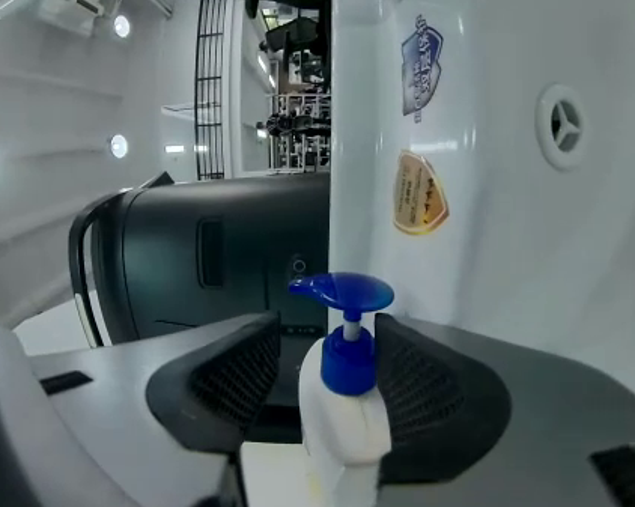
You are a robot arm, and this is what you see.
depth at the surface at (179, 310) = 1.4ft.
depth at the surface at (214, 20) = 11.5ft.
depth at the surface at (176, 94) = 14.3ft.
depth at the surface at (227, 23) = 11.7ft.
depth at the surface at (217, 106) = 15.2ft.
depth at the surface at (218, 261) = 1.3ft.
the surface at (246, 151) distance from lens = 17.5ft.
the surface at (218, 261) to the surface at (227, 23) dist = 21.9ft.
